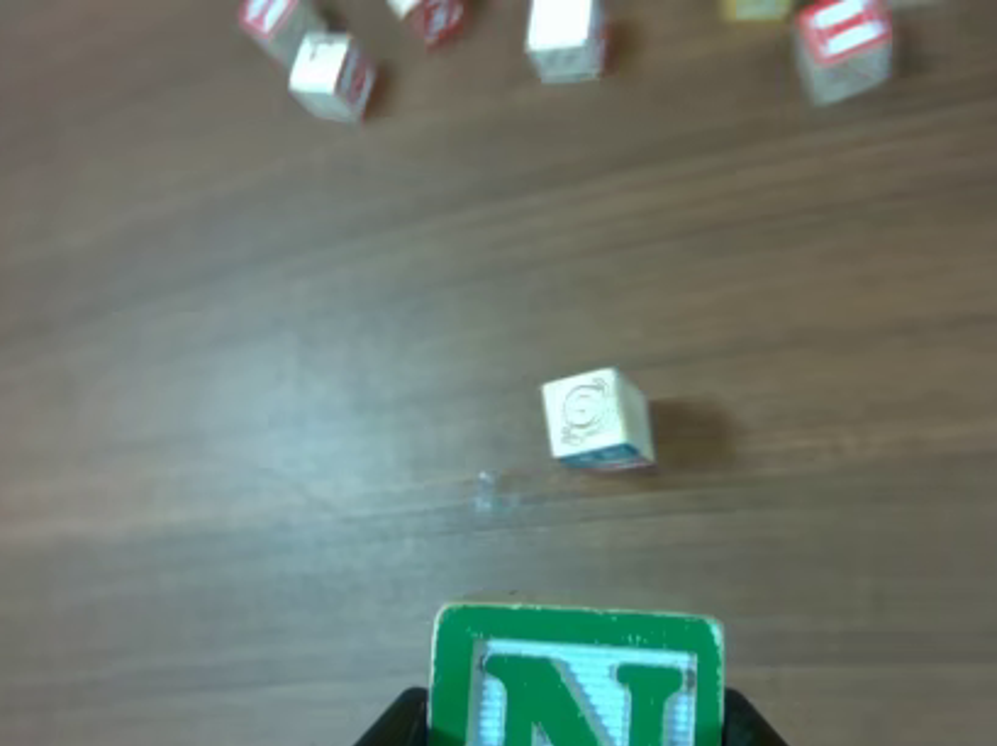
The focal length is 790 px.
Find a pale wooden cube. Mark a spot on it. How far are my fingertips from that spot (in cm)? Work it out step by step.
Where the fingertips would meet: pixel (571, 727), depth ≈ 9.5 cm
Pale wooden cube: pixel (327, 84), depth ≈ 42.1 cm
Forward = object depth − fingertip depth = 42.1 − 9.5 = 32.6 cm
Right of the fingertips ≈ -13.1 cm
Down from the fingertips ≈ -22.3 cm
Total distance = √(forward² + right² + down²) = √(32.6² + (-13.1)² + (-22.3)²) = 41.6 cm
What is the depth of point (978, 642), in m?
0.305
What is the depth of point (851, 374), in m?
0.338
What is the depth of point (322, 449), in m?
0.410
